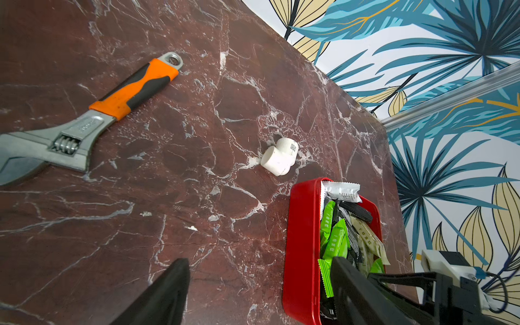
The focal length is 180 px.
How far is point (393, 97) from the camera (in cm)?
61.7
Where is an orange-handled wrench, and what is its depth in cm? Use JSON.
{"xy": [84, 129], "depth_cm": 16.7}
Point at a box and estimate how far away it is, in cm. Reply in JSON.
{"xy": [302, 239], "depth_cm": 25.8}
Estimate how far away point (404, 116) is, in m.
0.67
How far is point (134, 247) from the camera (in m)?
0.17
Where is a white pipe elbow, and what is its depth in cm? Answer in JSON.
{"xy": [278, 157], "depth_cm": 27.0}
